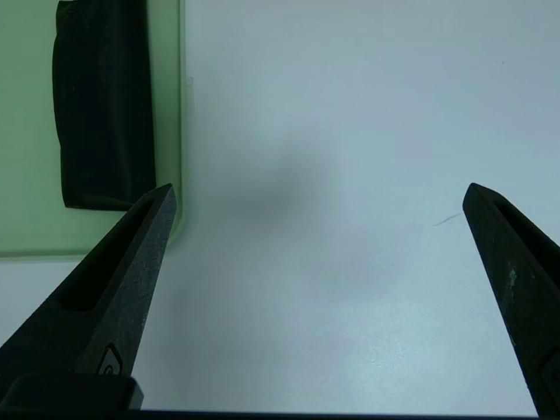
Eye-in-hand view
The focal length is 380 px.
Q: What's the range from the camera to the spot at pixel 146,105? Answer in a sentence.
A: It's about 27.7 cm away.
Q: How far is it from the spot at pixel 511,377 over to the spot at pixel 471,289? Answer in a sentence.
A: My estimate is 7.0 cm.
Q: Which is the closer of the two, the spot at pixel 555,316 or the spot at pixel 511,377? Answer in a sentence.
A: It looks like the spot at pixel 555,316 is nearer.
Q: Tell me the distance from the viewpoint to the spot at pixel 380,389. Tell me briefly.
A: 27.6 cm or so.
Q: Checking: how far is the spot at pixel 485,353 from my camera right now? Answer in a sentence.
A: The spot at pixel 485,353 sits about 27.5 cm away.
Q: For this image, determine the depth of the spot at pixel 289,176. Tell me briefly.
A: About 29.2 cm from the camera.
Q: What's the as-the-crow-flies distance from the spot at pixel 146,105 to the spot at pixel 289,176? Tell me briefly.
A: Around 11.6 cm, point to point.
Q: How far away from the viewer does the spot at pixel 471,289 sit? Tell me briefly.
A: Close to 28.0 cm.
